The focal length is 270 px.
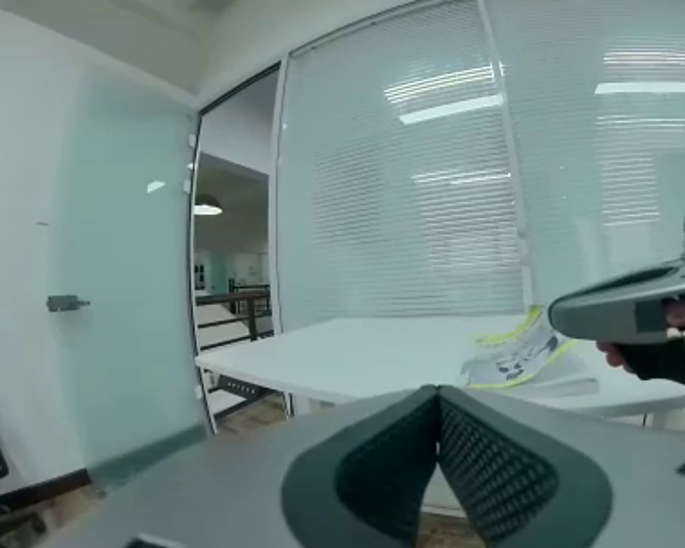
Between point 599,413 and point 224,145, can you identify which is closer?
point 599,413

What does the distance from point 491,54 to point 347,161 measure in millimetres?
725

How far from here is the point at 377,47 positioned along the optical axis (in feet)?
3.33

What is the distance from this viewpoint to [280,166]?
1.32 meters

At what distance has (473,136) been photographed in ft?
2.62

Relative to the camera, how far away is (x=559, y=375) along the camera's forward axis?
0.27 m

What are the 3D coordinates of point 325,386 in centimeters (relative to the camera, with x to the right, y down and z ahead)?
(-3.2, 17.7, 43.1)

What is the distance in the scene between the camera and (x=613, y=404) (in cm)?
19.4

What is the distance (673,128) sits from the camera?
0.38m

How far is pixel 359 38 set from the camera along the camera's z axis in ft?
3.52

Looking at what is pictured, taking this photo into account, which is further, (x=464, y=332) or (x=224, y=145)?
(x=224, y=145)

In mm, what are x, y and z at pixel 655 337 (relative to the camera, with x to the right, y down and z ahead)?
(159, 40, 81)

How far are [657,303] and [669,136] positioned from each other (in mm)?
1024

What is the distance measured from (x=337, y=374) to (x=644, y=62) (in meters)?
1.38

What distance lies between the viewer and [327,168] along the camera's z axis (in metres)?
1.16

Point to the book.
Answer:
[520,354]

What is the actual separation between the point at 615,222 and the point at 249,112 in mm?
2441
